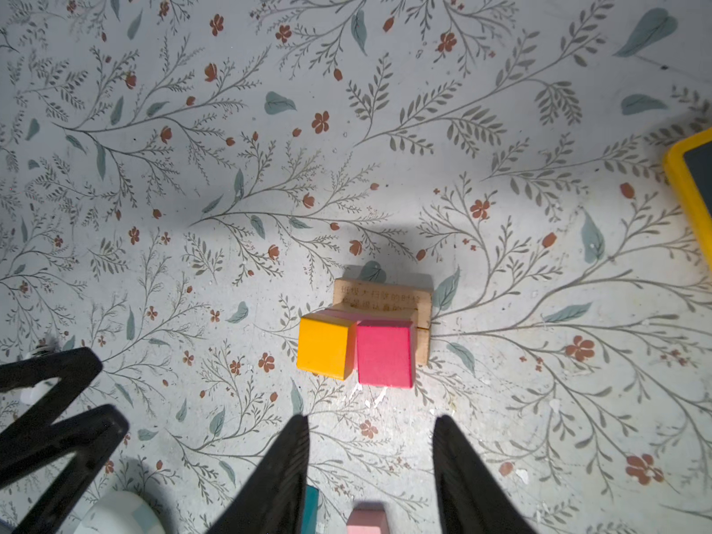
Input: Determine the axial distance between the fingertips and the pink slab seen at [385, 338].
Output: 6.2 cm.
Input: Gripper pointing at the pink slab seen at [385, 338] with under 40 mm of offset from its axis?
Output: Yes.
